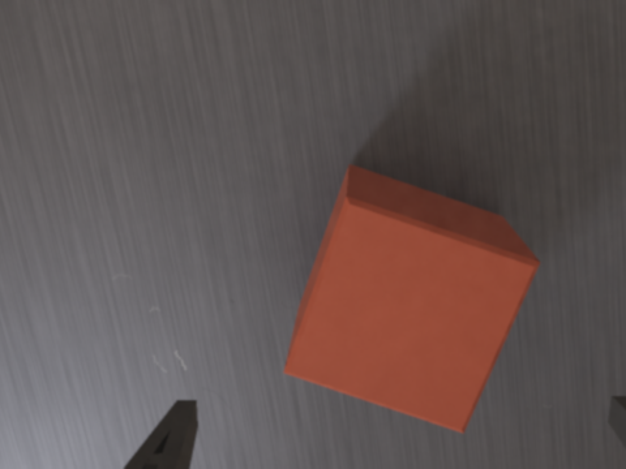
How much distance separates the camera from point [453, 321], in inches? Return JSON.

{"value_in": 7.2}

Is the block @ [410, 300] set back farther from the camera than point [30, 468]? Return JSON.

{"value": false}

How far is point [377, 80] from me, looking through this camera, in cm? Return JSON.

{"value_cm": 21.9}

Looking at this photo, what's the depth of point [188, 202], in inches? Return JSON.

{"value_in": 9.2}

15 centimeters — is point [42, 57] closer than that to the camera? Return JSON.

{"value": false}

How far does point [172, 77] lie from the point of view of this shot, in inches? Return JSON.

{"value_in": 8.8}

